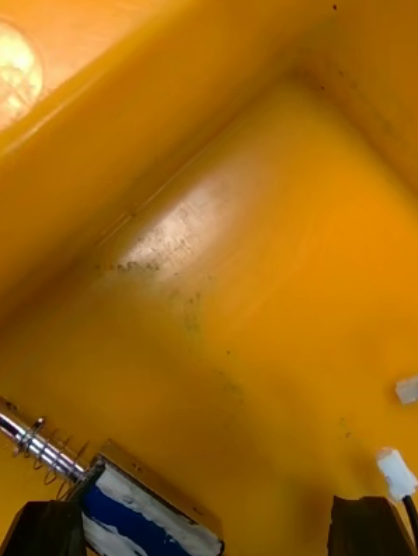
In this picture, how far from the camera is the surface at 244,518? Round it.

5 in

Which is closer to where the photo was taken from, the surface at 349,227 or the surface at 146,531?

the surface at 146,531

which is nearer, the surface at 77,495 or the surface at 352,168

the surface at 77,495

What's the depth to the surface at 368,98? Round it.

5 in

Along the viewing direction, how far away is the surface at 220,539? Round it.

5 in

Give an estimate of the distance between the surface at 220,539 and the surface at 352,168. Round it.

3 in

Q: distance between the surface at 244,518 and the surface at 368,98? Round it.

4 in

